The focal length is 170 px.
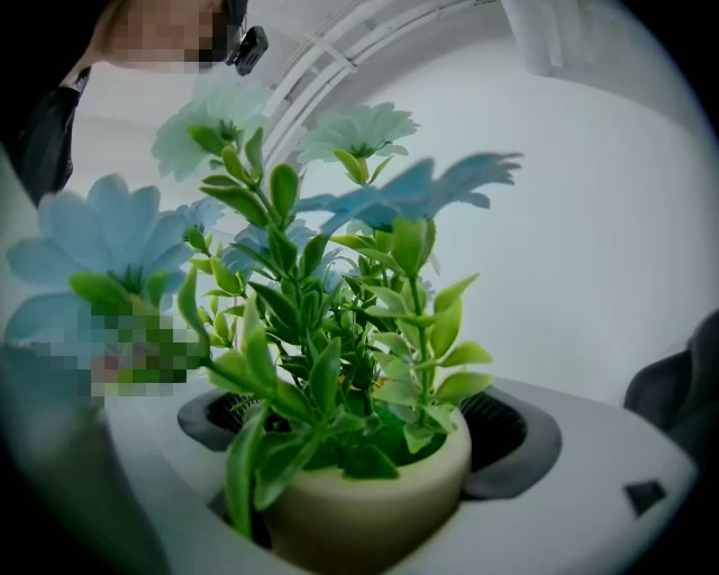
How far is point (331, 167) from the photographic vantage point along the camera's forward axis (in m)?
0.905

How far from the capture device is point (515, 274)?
30.2 centimetres

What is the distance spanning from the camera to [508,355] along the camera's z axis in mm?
286

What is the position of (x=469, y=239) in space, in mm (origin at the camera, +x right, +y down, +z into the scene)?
(277, -120, 385)

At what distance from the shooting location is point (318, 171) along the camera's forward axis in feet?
3.351

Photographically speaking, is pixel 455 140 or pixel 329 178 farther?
pixel 329 178

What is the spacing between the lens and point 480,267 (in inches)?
14.15

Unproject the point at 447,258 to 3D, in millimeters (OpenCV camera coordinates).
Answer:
(230, -74, 419)

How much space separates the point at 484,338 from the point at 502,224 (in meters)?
0.278

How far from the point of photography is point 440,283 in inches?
16.66

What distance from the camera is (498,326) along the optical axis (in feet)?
1.029

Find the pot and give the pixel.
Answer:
(375,500)

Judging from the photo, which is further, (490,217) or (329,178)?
(329,178)

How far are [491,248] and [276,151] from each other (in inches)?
63.03

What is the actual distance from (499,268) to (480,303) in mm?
93

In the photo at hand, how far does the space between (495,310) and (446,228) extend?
0.820 feet

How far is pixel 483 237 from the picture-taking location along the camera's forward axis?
359 mm
